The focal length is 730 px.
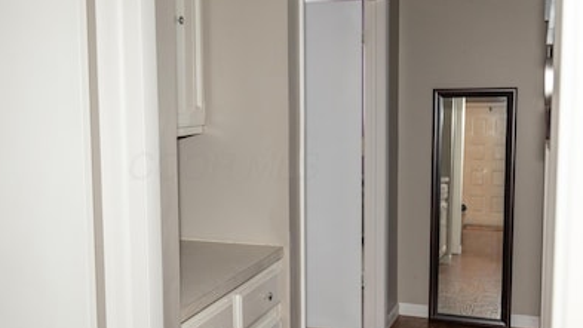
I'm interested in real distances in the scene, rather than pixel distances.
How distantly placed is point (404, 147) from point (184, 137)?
2098 millimetres

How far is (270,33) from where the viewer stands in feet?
8.84

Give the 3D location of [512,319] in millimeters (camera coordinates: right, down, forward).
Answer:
(1341, 951, 4569)

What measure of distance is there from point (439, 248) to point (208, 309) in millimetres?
2719

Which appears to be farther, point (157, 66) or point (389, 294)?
point (389, 294)

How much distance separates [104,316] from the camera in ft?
5.25

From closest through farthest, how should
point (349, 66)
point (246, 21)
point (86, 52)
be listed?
point (86, 52) → point (246, 21) → point (349, 66)

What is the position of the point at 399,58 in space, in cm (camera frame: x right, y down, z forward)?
(67, -65, 458)

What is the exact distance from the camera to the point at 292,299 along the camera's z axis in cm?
285

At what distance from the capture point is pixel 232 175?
2.82 meters

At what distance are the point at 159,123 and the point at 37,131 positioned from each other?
0.89ft

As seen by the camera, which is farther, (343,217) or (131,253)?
(343,217)

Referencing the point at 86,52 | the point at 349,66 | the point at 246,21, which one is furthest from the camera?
the point at 349,66

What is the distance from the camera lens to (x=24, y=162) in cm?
155

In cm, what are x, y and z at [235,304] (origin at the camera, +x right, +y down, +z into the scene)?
(-18, 46, 235)

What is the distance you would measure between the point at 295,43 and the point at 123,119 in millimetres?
1332

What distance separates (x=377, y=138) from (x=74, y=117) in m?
2.96

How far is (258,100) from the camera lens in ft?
9.01

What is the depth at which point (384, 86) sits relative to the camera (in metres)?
4.28

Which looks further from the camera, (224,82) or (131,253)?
(224,82)

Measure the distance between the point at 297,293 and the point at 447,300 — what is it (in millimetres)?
2019

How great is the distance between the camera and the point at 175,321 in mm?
1756

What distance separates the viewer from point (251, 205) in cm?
280
